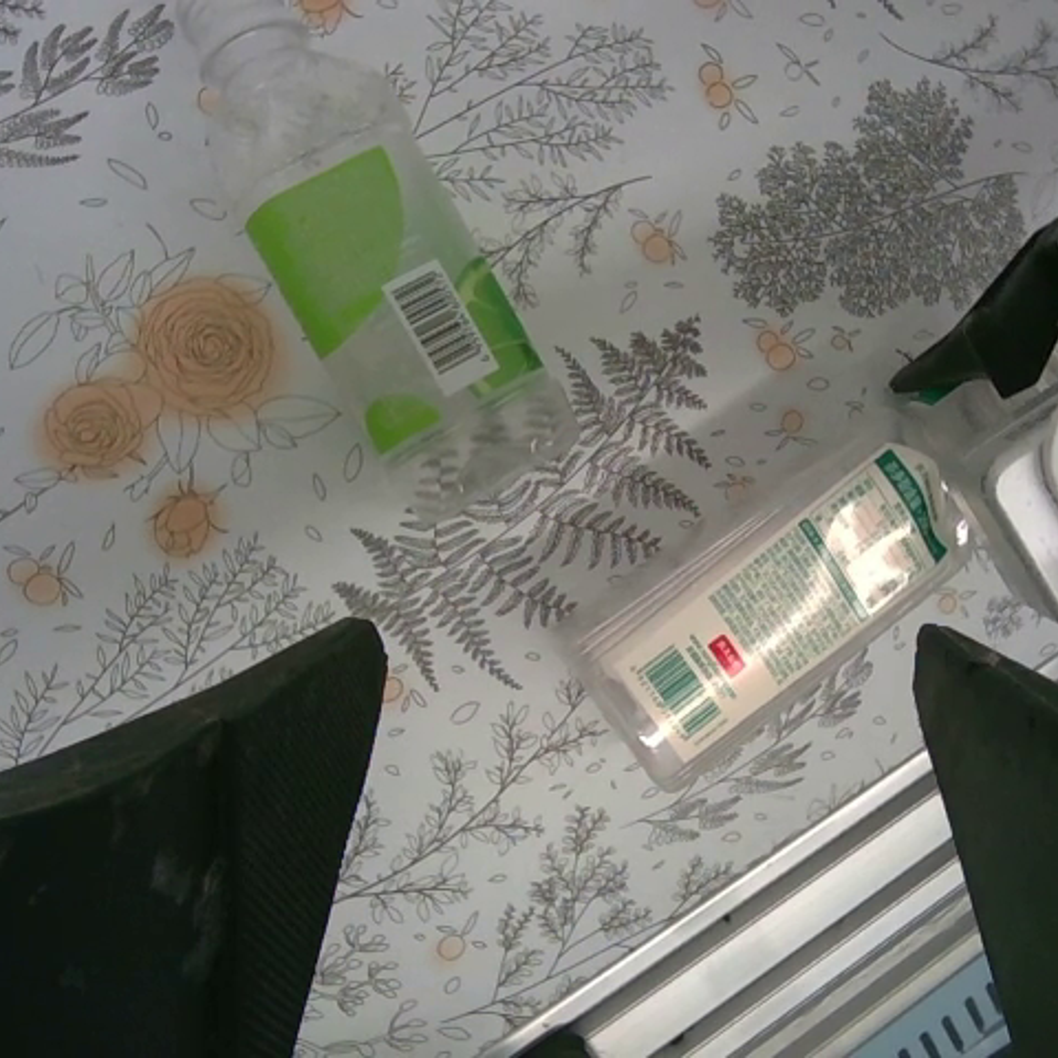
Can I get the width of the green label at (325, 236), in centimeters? 3.8
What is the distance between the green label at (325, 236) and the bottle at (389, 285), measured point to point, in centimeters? 2.0
